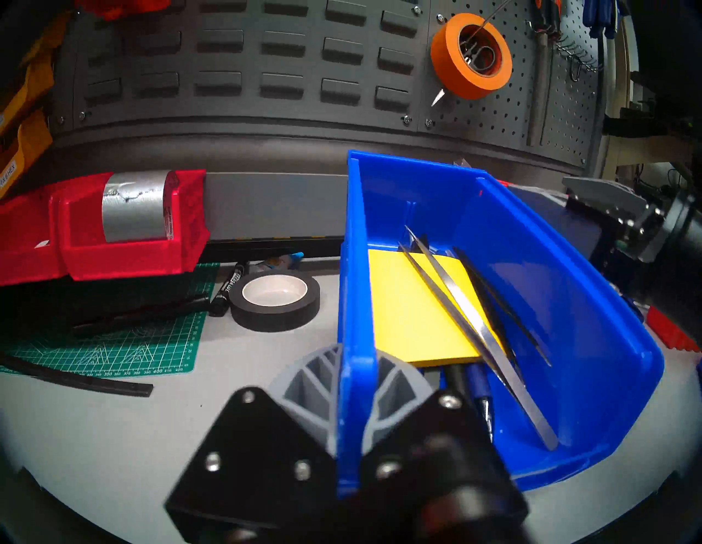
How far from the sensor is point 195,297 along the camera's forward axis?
0.308m

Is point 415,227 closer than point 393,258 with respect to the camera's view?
No

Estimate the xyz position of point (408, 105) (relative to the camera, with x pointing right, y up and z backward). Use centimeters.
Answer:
(8.1, 23.4, -34.9)

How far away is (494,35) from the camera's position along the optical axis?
0.964ft

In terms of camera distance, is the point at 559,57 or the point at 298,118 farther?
the point at 559,57

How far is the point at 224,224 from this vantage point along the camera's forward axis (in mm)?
319

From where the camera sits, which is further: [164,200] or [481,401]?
[164,200]

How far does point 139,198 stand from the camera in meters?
0.181

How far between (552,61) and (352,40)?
0.360 meters

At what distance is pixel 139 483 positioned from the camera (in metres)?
0.132

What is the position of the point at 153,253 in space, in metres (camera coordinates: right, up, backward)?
(-0.153, 0.015, -0.190)

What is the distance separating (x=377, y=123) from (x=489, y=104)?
0.196 m

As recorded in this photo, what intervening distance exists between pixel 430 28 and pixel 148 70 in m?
0.365

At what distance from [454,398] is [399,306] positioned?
8.4 cm

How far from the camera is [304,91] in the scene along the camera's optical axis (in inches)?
12.07

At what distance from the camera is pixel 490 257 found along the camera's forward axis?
0.177 m

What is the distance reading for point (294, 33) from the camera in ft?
0.890
